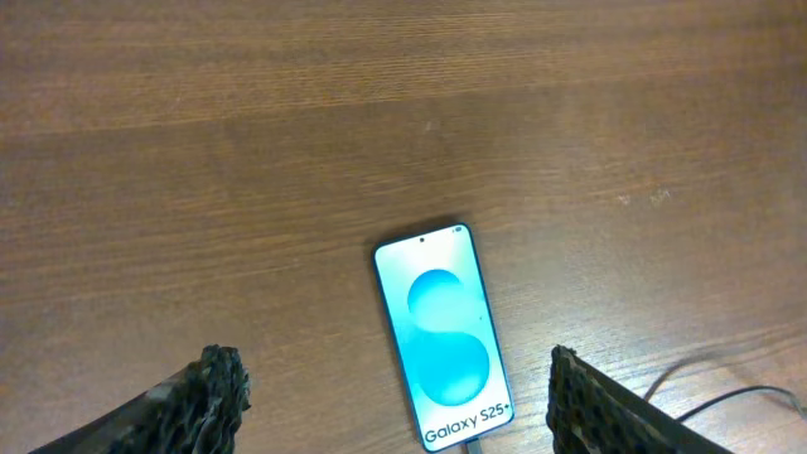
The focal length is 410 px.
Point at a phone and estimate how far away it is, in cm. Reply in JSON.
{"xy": [426, 264], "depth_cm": 29.3}
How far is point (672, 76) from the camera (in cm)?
36.2
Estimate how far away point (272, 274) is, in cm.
27.6
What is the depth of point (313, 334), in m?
0.28
